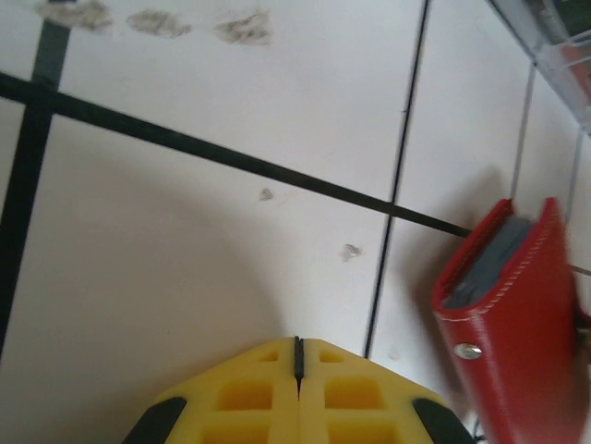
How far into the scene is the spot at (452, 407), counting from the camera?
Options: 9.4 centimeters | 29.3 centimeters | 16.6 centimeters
16.6 centimeters
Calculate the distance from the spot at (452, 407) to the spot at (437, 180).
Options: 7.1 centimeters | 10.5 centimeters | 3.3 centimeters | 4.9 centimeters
10.5 centimeters
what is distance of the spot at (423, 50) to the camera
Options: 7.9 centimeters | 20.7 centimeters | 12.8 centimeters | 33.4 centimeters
12.8 centimeters
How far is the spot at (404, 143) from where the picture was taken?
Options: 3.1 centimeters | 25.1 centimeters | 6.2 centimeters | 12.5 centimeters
12.5 centimeters
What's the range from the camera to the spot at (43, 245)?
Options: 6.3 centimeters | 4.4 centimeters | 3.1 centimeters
6.3 centimeters
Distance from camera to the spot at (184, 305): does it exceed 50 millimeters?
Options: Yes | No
Yes
